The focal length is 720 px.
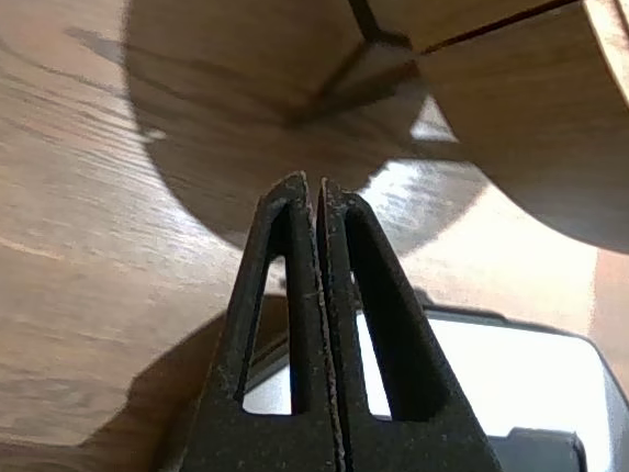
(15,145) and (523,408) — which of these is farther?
(15,145)

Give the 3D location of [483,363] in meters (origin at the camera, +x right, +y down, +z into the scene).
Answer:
(0.151, 0.116, 0.663)

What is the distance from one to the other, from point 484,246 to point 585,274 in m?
0.165

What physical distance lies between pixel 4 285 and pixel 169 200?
21.8cm

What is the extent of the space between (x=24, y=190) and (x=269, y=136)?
304 millimetres

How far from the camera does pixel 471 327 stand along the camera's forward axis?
65.9 cm

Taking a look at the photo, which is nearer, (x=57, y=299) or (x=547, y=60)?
(x=547, y=60)

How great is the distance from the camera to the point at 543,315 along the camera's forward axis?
1021 mm

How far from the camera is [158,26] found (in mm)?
852

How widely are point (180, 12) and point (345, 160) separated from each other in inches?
10.93

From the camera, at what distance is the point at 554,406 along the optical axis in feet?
2.253

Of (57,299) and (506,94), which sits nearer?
(506,94)

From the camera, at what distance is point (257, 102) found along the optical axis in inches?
35.03

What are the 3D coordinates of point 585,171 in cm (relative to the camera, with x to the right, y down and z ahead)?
(13.1, -3.2, 36.0)

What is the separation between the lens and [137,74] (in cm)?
84.6

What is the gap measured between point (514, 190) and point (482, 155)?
0.029 meters

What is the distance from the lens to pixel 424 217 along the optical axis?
96.2 cm

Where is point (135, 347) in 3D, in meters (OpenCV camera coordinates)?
(-0.218, 0.134, 0.849)

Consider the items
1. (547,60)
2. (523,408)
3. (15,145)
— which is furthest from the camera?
(15,145)

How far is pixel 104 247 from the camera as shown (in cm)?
83.8

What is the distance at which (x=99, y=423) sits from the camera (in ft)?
2.757

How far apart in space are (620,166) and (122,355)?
656 mm

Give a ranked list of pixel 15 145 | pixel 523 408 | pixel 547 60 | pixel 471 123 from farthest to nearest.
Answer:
1. pixel 15 145
2. pixel 523 408
3. pixel 471 123
4. pixel 547 60
